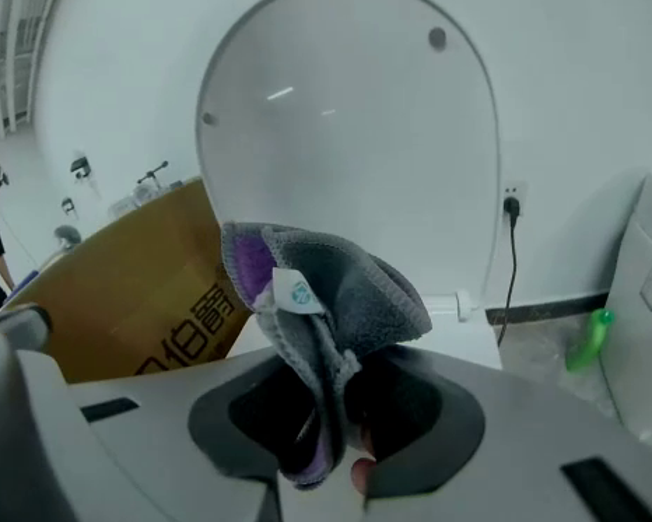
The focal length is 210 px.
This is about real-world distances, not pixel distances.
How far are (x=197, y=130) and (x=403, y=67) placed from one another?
0.263 m

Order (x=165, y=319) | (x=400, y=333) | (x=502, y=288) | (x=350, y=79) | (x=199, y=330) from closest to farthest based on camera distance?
(x=400, y=333) < (x=350, y=79) < (x=165, y=319) < (x=199, y=330) < (x=502, y=288)

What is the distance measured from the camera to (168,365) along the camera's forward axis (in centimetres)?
29.7

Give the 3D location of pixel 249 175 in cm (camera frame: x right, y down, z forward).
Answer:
(-9.8, -10.6, 24.8)

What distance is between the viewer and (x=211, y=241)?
39.2cm

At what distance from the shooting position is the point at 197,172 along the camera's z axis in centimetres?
56.6

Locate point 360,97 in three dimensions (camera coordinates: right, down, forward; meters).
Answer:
(0.031, -0.156, 0.165)

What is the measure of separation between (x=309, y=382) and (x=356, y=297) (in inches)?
1.62

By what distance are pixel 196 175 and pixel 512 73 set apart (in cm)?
83.1

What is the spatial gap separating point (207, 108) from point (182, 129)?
430mm

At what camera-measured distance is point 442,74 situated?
0.404 ft

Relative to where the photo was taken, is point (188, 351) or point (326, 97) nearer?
point (326, 97)

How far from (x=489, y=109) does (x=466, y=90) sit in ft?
0.085

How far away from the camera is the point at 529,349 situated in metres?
0.461

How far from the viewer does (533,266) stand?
40.5 cm

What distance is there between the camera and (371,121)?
0.173 meters

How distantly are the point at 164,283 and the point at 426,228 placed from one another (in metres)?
0.393

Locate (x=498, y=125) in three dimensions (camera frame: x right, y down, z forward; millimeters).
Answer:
(148, -114, 124)

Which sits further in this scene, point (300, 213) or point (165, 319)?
point (165, 319)

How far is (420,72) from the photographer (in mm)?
130

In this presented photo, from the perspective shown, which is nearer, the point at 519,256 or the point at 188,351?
the point at 188,351

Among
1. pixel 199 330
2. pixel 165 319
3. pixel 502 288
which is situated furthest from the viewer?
pixel 502 288

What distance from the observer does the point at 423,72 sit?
129mm
